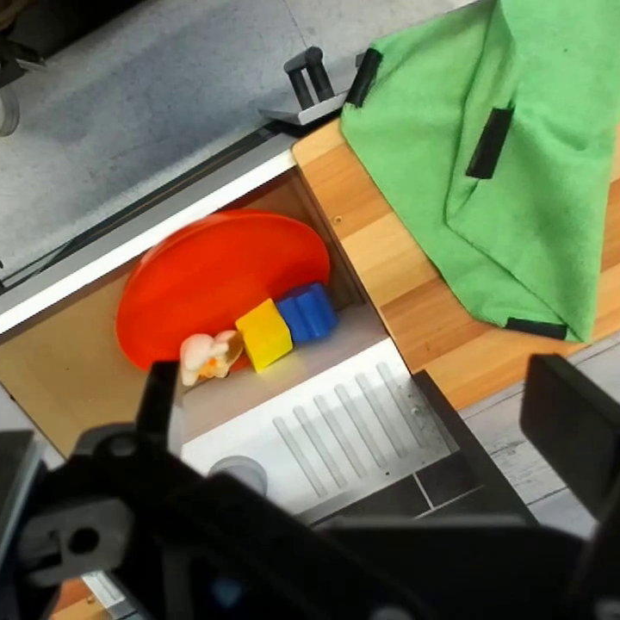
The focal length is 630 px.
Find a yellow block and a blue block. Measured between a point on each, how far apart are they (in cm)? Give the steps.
Yellow block: pixel (261, 335), depth ≈ 54.9 cm
Blue block: pixel (306, 312), depth ≈ 52.9 cm
Difference across the image ≈ 4.3 cm
Depth difference = 54.9 - 52.9 = 2.0 cm
Total distance = sqrt(difference across the image^2 + depth difference^2) = sqrt(4.3^2 + 2.0^2) = 4.7 cm
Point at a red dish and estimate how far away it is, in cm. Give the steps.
Location: (206, 275)
Edges: (115, 326), (309, 227)
Apparent size = sqrt((309 - 115)^2 + (326 - 227)^2) = 218 px
True size ≈ 17.2 cm
Distance from the camera = focal length * true size / apparent size = 630 * 17.2 / 218 = 49.7 cm
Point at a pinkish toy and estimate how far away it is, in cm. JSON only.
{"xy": [201, 357], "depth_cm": 53.6}
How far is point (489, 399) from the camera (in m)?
0.497
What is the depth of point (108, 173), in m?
1.017
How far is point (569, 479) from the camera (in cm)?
14.1
